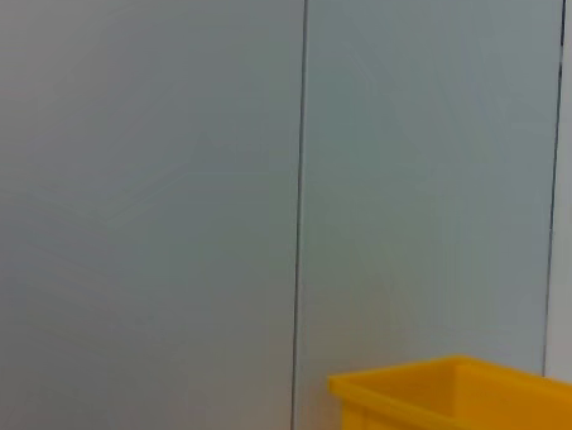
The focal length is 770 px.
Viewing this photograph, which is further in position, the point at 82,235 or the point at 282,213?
the point at 282,213

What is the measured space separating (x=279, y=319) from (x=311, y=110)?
5.86 inches

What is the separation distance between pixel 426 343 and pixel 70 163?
1.235 ft

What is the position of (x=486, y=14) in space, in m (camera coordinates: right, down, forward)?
(0.191, -0.191, 0.748)

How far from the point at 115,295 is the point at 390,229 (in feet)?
0.873

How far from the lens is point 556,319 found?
2.827 feet

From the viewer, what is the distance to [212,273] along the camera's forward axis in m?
0.471

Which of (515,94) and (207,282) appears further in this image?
(515,94)

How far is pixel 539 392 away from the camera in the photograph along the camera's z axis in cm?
55.6

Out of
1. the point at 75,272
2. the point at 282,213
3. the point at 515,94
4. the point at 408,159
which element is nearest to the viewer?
the point at 75,272

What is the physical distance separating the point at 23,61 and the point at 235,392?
0.788 ft

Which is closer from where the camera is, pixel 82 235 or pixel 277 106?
pixel 82 235

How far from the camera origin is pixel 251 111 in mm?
499

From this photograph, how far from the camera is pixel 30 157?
0.381 metres

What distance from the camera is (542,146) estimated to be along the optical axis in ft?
2.768

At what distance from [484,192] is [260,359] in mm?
337

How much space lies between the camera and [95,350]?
0.410 m

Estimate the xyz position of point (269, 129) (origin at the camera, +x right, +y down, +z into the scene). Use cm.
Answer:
(-1.1, -5.7, 51.2)

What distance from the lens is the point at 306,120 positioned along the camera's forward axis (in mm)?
543

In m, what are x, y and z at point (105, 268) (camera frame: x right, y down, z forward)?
(-0.098, 0.029, 0.413)

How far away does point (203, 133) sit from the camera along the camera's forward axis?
0.466 metres

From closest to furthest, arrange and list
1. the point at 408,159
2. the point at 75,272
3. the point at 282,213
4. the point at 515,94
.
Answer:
1. the point at 75,272
2. the point at 282,213
3. the point at 408,159
4. the point at 515,94
